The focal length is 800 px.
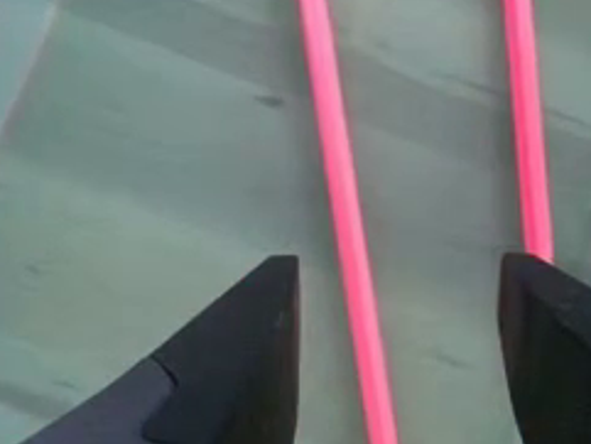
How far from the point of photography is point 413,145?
0.750 feet

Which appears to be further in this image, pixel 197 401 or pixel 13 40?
pixel 13 40

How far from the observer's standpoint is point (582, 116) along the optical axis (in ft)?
0.748

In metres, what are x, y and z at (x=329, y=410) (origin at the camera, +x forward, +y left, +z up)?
(0.232, -0.010, -0.053)

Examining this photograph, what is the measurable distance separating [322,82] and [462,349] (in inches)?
3.39

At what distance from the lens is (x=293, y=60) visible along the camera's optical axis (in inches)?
8.95

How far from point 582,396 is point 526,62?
161 mm

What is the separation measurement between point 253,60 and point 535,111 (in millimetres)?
82

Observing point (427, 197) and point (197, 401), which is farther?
point (427, 197)

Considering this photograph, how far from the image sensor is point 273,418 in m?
0.085

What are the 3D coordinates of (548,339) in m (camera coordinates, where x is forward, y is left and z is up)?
(0.088, -0.028, -0.013)

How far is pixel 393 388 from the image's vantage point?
0.760 feet

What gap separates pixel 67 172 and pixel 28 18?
0.046m

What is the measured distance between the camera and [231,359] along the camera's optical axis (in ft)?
0.249

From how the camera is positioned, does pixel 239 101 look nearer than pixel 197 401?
No

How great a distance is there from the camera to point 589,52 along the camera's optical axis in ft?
0.745

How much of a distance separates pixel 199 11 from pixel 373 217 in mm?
77

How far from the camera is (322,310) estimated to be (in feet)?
0.757

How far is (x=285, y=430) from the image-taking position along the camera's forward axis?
9.4cm

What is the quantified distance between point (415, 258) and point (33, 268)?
10.8 cm

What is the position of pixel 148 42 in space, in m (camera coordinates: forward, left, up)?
(0.227, 0.042, 0.051)
